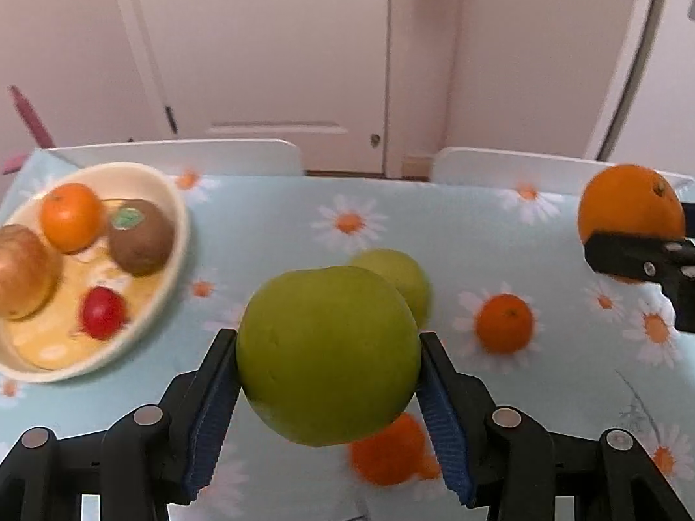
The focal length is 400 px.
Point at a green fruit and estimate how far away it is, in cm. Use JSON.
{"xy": [326, 340], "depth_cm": 8.9}
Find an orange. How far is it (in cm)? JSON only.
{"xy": [70, 213], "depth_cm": 25.9}
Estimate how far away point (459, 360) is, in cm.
22.3
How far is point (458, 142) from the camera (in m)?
1.05
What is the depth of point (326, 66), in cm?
113.2
